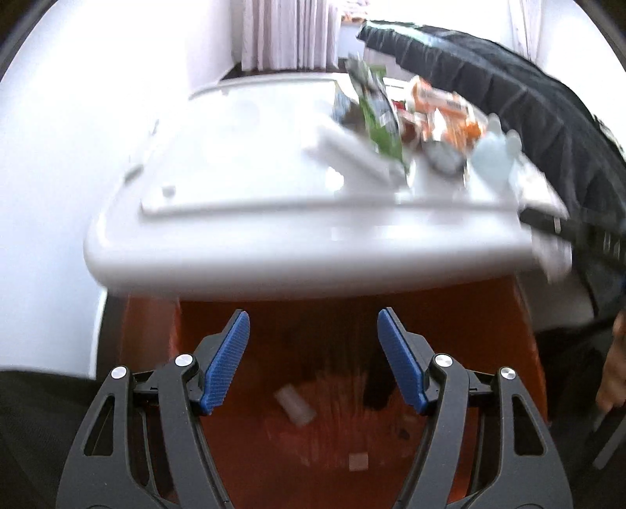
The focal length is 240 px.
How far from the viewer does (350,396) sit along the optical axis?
1.264ft

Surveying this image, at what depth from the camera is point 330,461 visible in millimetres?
308

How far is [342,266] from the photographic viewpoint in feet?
0.520

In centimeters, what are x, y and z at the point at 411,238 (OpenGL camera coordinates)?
(7.0, 1.2, -16.8)

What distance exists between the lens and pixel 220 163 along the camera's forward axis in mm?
224

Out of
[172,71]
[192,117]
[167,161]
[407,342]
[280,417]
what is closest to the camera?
[407,342]

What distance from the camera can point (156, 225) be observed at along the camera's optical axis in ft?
0.579

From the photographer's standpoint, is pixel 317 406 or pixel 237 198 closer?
pixel 237 198

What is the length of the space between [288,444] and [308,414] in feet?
0.230

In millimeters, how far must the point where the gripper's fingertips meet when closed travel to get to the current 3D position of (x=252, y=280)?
51

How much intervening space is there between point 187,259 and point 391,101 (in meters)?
0.217

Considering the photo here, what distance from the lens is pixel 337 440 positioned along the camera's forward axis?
13.14 inches

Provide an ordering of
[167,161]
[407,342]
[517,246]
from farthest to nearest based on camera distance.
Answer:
[167,161]
[517,246]
[407,342]

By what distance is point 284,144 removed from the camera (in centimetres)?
24.4

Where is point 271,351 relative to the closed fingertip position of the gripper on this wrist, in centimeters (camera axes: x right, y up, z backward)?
(-7.7, -13.3, -26.3)

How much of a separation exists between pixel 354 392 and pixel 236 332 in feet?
1.248

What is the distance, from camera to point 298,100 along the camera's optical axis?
0.322 meters

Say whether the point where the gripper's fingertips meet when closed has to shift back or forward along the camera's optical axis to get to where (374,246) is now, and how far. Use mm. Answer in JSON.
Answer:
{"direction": "forward", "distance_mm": 33}

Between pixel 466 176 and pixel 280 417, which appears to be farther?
pixel 280 417

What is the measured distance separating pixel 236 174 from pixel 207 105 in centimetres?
23.3

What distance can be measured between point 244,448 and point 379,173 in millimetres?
466

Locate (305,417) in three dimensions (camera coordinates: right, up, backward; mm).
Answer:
(-17, -280, -346)

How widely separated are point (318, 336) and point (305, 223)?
0.949ft

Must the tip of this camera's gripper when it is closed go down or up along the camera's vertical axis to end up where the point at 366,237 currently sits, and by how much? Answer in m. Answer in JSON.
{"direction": "up", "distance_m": 0.047}

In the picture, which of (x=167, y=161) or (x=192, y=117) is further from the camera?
(x=192, y=117)

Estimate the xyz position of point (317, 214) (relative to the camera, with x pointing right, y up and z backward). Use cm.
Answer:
(0.1, 3.2, -18.8)

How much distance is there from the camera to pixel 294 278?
157 mm
